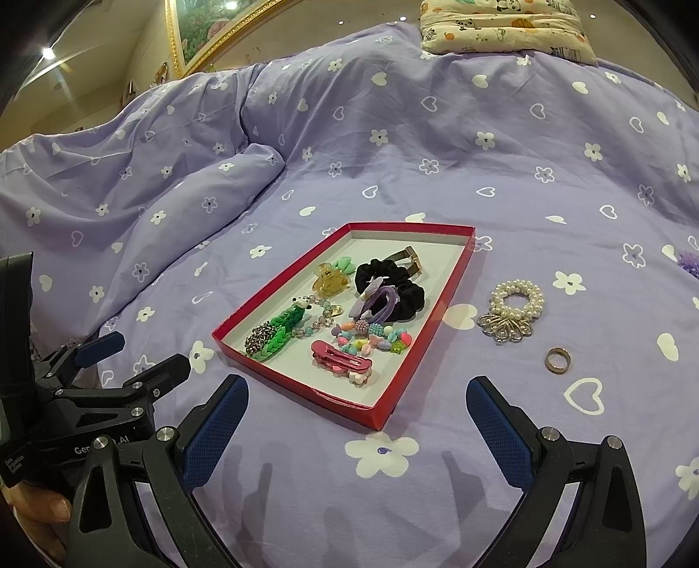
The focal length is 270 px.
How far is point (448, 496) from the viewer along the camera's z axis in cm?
10.8

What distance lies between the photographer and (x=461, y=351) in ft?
0.672

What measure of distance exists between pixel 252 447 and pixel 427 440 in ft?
0.392

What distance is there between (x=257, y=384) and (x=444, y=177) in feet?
1.618

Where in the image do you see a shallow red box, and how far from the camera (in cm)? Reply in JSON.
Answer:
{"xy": [301, 384], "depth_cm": 18.1}

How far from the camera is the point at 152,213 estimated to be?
20.38 inches

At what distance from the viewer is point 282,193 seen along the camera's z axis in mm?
673

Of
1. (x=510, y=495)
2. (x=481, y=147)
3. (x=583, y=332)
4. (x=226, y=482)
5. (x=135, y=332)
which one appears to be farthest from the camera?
(x=481, y=147)

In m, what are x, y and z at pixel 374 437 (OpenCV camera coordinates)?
(0.012, 0.088, 0.158)

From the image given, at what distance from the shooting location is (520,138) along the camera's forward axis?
0.401 meters

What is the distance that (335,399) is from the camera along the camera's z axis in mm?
164

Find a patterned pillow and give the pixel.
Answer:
(503, 26)

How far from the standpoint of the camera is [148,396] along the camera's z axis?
0.104m

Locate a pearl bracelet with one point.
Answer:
(515, 303)

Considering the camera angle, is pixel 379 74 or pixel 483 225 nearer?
pixel 483 225

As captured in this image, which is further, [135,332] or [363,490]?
[135,332]

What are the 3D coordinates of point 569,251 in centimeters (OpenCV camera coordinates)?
(27.7, -6.2, 26.3)

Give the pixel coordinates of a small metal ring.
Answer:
[558, 360]

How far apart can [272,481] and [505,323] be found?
0.220 metres

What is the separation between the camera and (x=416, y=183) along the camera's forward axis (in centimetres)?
49.6

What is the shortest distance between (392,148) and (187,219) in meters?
0.516
